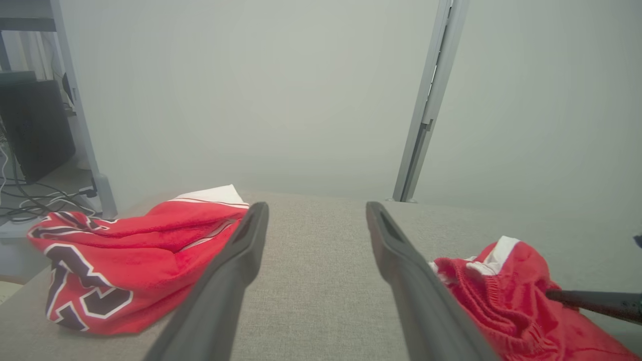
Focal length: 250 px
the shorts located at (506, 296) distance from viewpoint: 224mm
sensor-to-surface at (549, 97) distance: 655mm
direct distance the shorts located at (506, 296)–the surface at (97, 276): 350mm
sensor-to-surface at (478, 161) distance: 736mm
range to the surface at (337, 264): 292mm
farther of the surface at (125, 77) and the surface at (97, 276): the surface at (125, 77)
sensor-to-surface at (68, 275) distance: 193mm
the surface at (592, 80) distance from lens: 632mm
